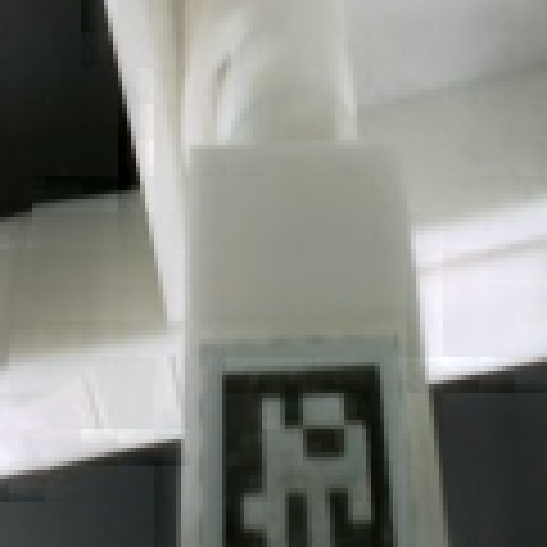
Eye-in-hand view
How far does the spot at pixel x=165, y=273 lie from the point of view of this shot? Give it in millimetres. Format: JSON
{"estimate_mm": 149}
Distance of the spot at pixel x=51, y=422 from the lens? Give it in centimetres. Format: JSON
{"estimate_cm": 16.3}
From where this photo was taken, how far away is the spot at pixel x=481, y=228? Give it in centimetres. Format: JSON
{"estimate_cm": 14.9}
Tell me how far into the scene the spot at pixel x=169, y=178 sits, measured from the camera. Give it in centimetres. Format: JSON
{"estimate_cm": 14.0}
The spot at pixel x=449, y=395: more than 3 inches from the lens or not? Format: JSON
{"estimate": true}
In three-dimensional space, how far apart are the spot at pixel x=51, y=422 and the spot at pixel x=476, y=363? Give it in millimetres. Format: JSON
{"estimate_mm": 98}
